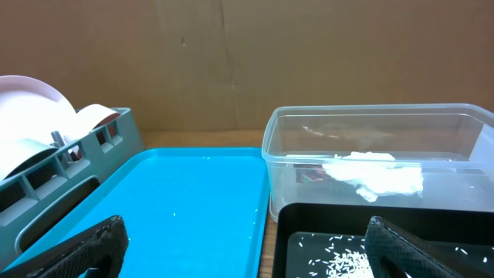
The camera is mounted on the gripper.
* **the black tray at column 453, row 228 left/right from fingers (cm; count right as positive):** 23.4
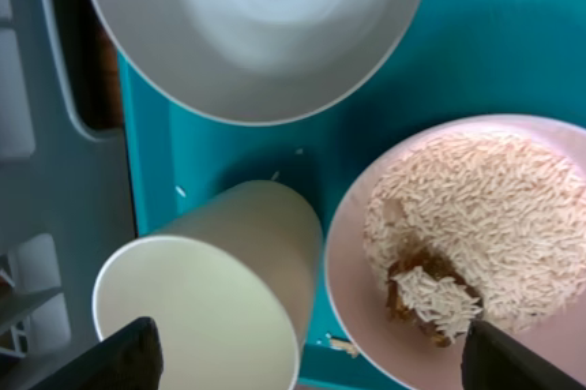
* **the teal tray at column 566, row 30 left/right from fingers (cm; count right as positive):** 9.7
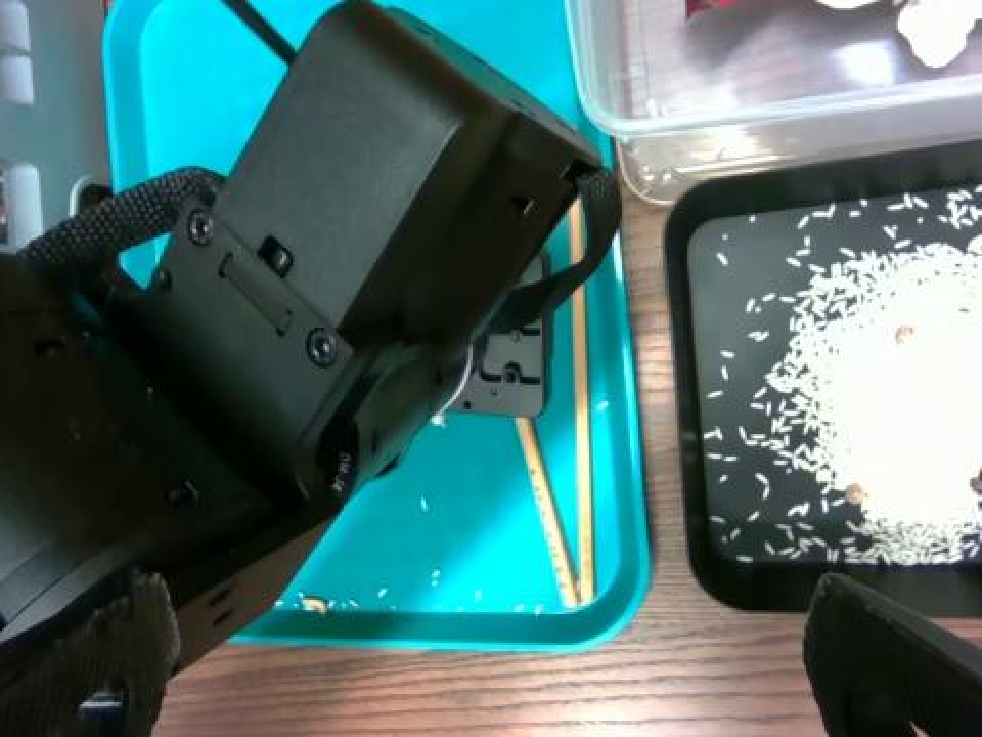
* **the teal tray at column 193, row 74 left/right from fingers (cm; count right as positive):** -18.2
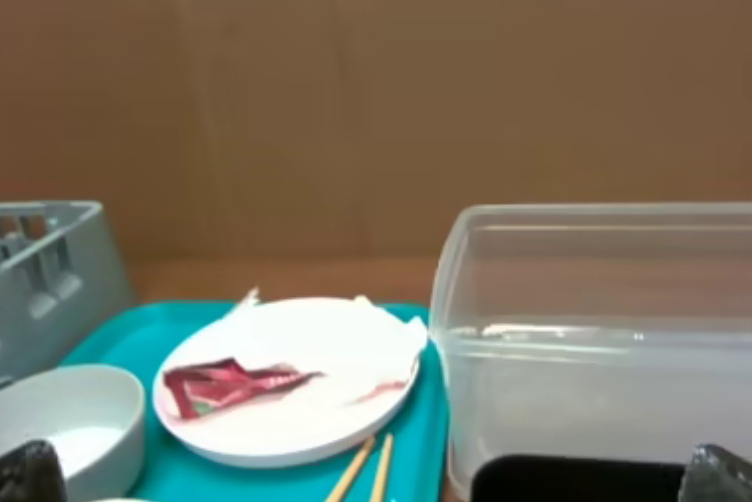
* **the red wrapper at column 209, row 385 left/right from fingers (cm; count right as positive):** -10.8
